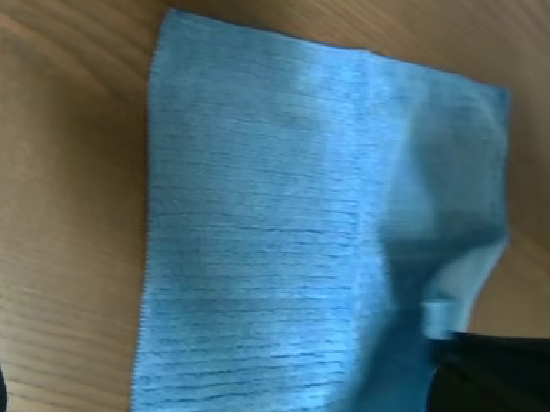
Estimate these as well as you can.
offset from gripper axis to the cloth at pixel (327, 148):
Right by 78 mm, down by 26 mm.
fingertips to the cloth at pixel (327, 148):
245 mm.
